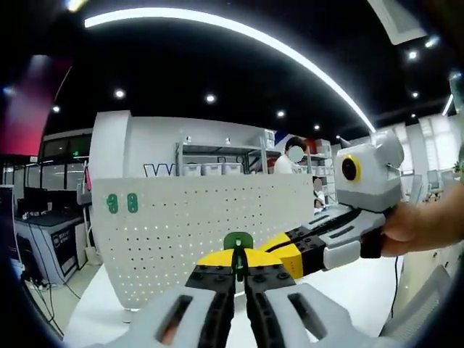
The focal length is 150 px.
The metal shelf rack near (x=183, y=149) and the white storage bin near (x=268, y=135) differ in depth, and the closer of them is the metal shelf rack.
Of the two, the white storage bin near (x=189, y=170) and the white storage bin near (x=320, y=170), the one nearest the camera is the white storage bin near (x=189, y=170).
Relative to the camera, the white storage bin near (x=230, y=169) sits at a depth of 246 cm.
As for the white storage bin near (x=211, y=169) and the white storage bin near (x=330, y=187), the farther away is the white storage bin near (x=330, y=187).
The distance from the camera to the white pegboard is 30 cm.
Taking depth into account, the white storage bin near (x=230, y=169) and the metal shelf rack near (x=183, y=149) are 83 cm apart.
